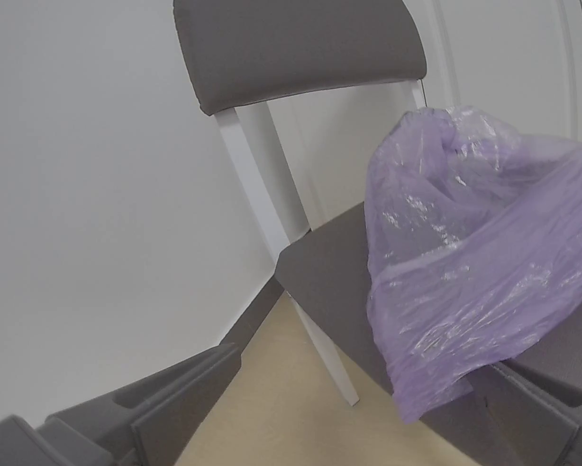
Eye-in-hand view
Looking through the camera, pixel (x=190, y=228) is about 68.0 centimetres away.
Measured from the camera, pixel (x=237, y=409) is 57.9 centimetres away.
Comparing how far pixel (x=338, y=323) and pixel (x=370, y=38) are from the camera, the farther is pixel (x=370, y=38).
